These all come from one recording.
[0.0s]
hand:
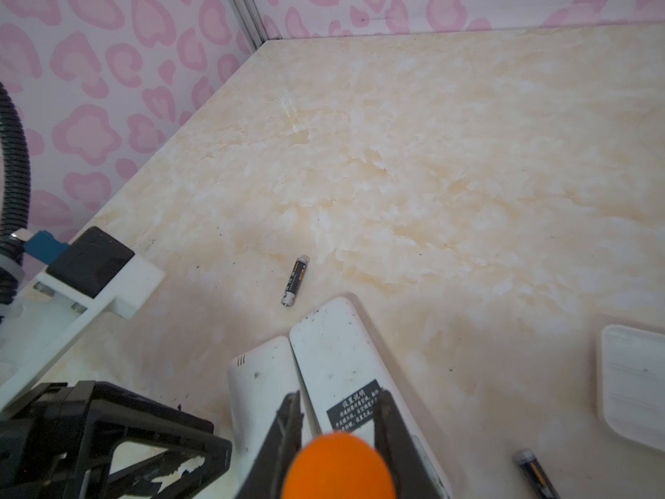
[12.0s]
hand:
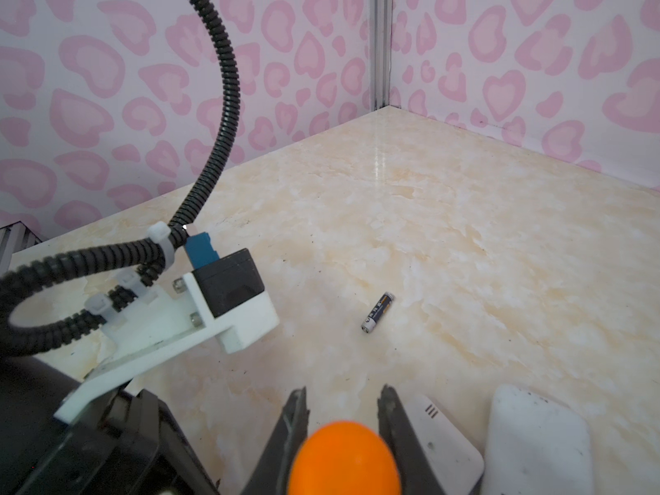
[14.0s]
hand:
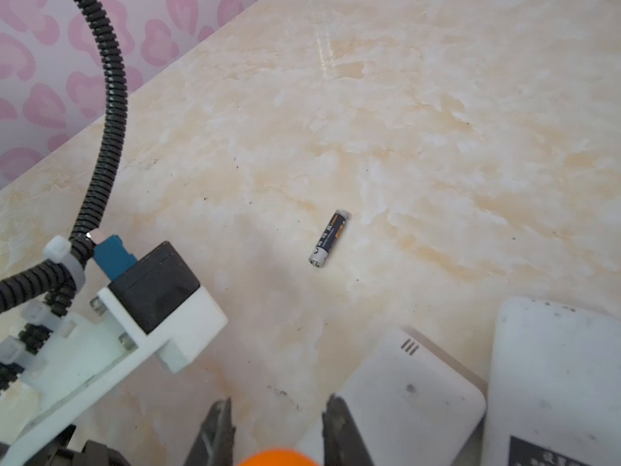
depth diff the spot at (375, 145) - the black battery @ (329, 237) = 0.051 meters
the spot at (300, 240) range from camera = 0.260 meters
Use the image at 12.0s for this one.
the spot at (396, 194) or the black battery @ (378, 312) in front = the black battery @ (378, 312)
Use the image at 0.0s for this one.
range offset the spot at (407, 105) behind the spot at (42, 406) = 0.207 meters
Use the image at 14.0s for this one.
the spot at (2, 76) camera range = 0.418 meters
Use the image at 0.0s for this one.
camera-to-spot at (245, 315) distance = 0.255 meters
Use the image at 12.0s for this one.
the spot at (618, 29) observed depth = 0.333 meters
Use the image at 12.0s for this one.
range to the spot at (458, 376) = 0.212 meters
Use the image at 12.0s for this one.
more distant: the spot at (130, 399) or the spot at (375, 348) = the spot at (375, 348)
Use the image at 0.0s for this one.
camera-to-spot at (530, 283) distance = 0.193 meters
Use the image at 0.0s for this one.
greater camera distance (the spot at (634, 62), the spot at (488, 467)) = the spot at (634, 62)
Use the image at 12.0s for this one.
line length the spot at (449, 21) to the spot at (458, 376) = 0.568 meters
